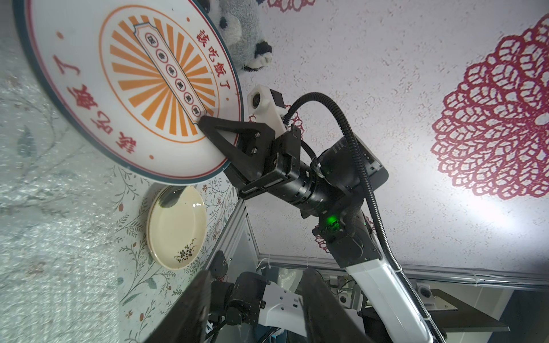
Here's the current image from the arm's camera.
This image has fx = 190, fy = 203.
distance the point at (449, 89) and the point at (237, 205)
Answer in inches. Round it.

roughly 25 inches

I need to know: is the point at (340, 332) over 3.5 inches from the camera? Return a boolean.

false

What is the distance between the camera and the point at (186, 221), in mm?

Looks like 421 millimetres.

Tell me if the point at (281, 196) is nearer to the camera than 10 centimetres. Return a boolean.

false

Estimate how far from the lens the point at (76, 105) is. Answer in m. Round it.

The depth is 0.11 metres.

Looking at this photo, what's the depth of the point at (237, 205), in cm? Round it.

It's about 69 centimetres away.

